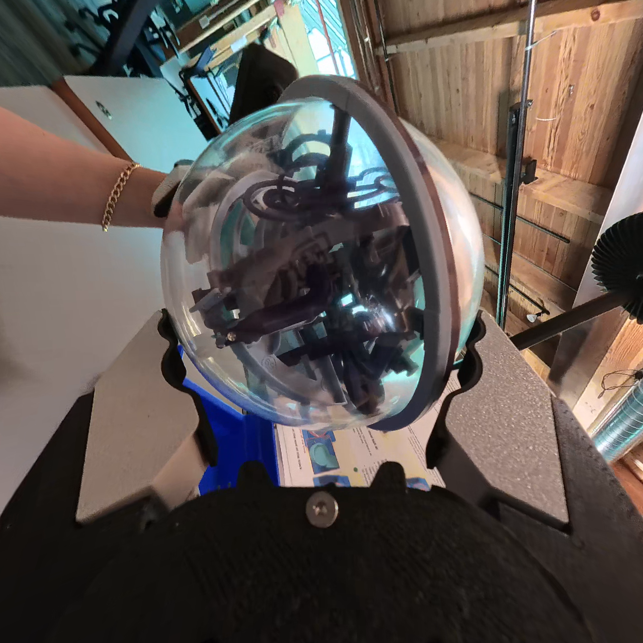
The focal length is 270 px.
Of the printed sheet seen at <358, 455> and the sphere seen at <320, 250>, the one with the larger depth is the printed sheet.
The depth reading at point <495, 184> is 3.5 m.
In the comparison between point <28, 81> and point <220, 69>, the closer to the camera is point <28, 81>.
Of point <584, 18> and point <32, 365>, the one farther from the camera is point <584, 18>.
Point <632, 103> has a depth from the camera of 1.9 m.
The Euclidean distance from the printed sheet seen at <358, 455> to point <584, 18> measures 3.0 m.
